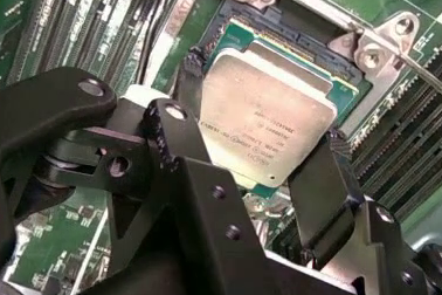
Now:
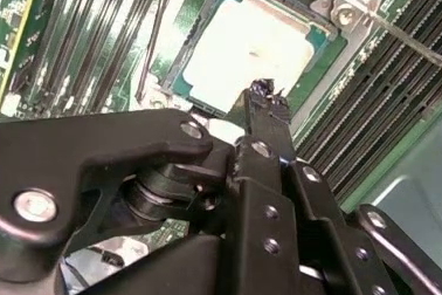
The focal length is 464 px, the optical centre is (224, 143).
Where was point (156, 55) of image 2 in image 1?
hidden
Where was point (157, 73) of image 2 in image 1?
hidden
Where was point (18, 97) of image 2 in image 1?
out of view
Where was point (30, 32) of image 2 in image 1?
out of view
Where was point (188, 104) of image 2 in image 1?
hidden
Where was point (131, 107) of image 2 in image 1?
hidden
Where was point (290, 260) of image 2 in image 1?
on the gripper
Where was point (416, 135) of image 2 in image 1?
out of view
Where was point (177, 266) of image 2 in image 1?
on the gripper
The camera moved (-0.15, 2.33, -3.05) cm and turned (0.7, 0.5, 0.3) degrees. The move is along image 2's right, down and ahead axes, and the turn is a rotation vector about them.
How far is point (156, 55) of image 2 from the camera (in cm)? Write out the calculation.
Match in image 1: hidden, so can't triangulate
Depth by eye ≈ 19.0 cm
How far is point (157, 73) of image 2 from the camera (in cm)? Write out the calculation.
Match in image 1: hidden, so can't triangulate
Depth by eye ≈ 19.5 cm
